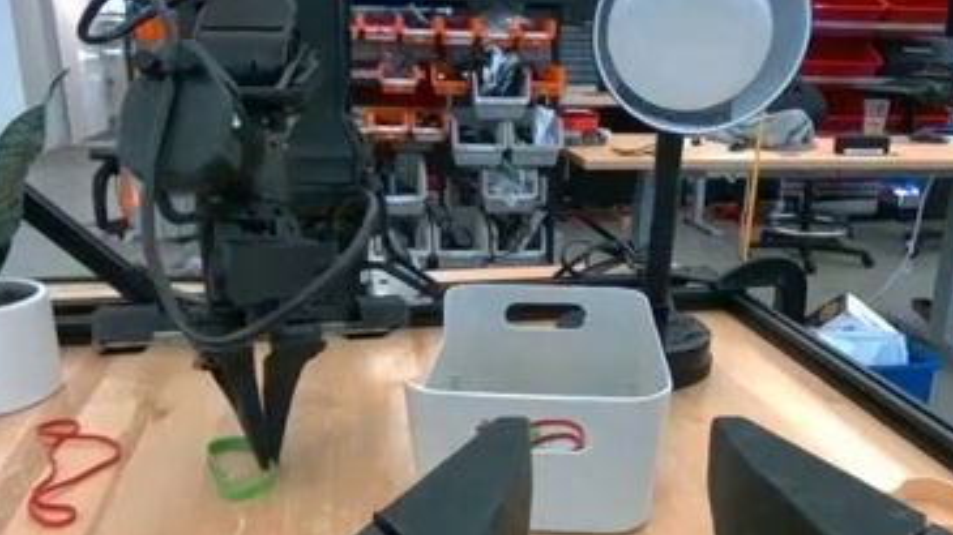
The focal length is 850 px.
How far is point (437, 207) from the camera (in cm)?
250.0
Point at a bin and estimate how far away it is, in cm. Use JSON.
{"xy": [567, 369], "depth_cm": 60.1}
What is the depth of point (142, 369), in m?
0.649
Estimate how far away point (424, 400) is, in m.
0.414
